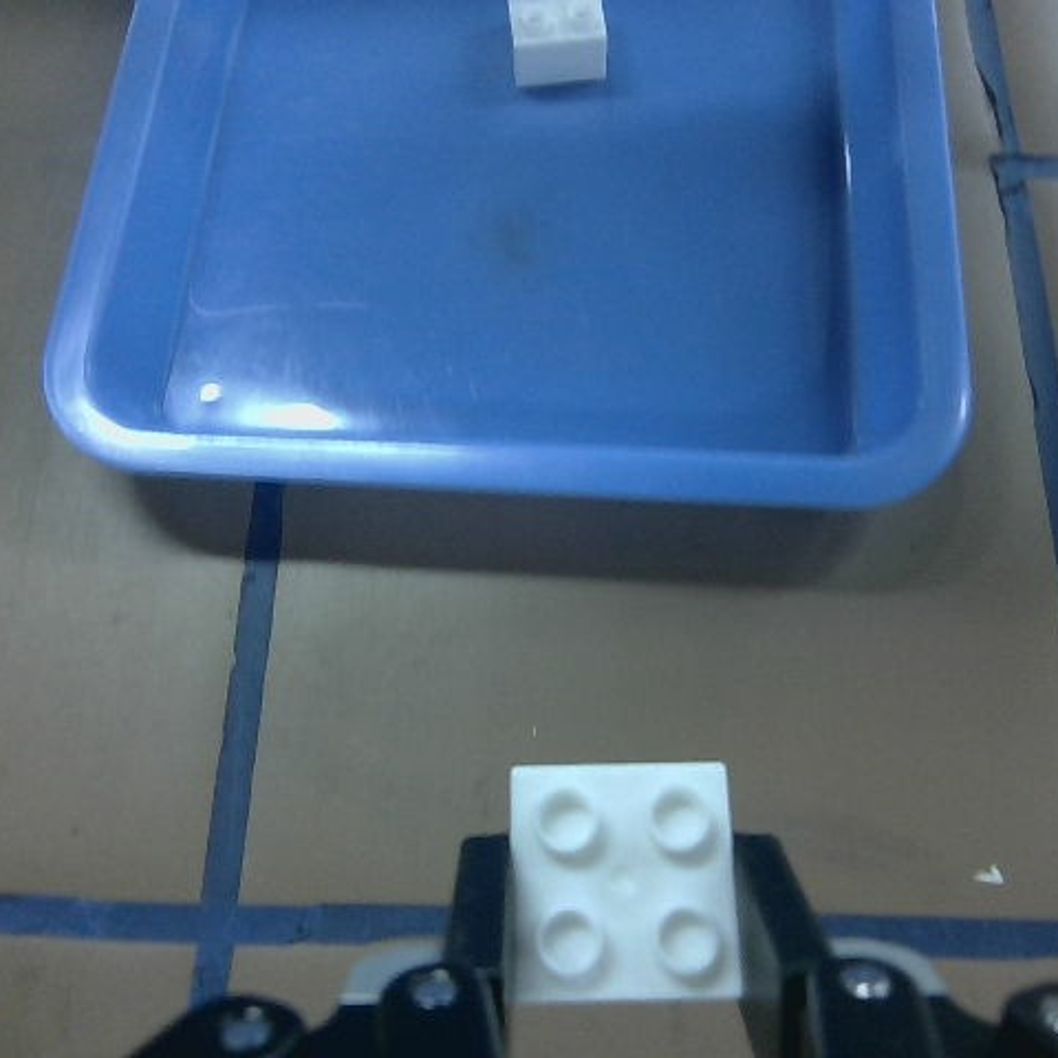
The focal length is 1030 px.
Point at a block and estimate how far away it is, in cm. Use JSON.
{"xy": [620, 847], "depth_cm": 14.6}
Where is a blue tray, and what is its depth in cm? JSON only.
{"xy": [366, 263], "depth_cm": 34.1}
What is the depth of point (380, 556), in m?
0.305
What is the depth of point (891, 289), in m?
0.309
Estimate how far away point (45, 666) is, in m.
0.296
